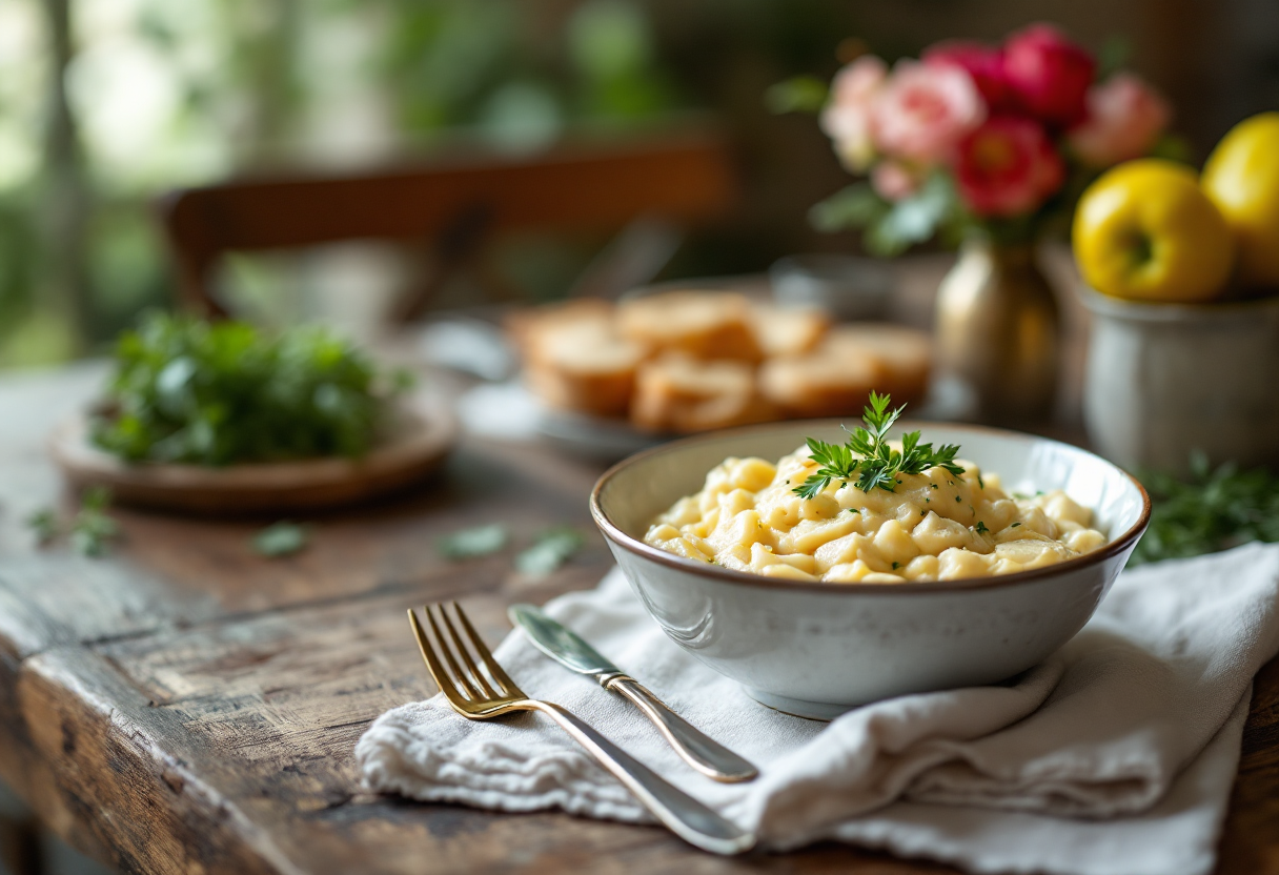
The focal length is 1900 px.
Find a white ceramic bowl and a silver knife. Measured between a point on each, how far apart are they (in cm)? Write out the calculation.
White ceramic bowl: pixel (864, 619), depth ~ 58.0 cm
Silver knife: pixel (634, 692), depth ~ 63.7 cm
Gap across the image ~ 7.6 cm
Depth gap = 63.7 - 58.0 = 5.7 cm
Total distance = sqrt(gap across the image**2 + depth gap**2) = sqrt(7.6**2 + 5.7**2) = 9.5 cm
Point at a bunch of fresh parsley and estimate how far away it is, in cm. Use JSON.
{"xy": [238, 394], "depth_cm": 90.8}
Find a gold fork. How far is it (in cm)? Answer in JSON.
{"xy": [503, 696], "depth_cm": 64.8}
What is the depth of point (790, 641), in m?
0.591
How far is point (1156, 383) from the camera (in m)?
0.837
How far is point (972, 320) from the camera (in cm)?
98.7
